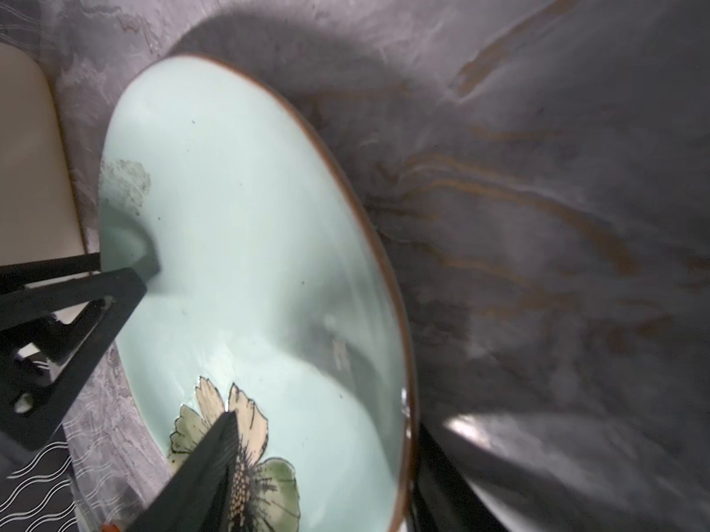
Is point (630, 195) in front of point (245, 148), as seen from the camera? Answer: Yes.
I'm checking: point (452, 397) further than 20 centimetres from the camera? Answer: No.
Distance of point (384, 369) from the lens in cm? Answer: Approx. 8.3 centimetres.
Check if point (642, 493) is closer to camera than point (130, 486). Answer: Yes.
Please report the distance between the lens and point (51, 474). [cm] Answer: Approx. 52.8 centimetres.
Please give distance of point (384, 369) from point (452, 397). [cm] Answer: Approx. 2.3 centimetres.
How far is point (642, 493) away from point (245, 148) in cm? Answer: Approx. 12.7 centimetres.
